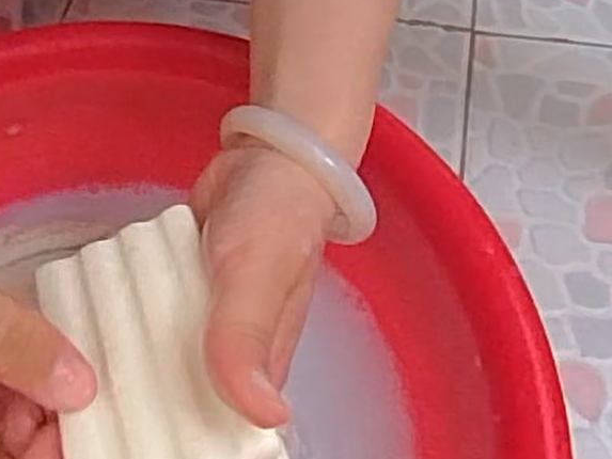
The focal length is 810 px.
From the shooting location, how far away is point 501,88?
541mm

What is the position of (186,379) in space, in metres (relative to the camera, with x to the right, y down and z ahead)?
(-0.037, 0.045, 0.250)

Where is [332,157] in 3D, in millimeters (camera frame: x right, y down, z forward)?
(9, -27, 293)

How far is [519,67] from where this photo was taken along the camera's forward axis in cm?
54.8

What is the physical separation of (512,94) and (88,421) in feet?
1.257

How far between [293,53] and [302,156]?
0.127ft

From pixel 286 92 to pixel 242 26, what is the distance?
290 mm

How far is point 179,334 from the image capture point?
26.0 centimetres

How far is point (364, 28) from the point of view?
0.294m

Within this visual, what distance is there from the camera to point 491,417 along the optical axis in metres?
0.319

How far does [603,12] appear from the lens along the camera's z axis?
56.9 centimetres

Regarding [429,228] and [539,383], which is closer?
[539,383]

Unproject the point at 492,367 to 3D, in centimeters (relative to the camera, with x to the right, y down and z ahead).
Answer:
(7.1, 5.2, 32.4)

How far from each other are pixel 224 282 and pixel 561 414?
13.6cm

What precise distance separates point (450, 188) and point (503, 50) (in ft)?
0.808

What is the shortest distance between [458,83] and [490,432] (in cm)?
28.7

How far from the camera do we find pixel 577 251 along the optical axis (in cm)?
48.4

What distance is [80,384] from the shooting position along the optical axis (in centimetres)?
24.7

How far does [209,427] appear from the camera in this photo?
23.9 cm
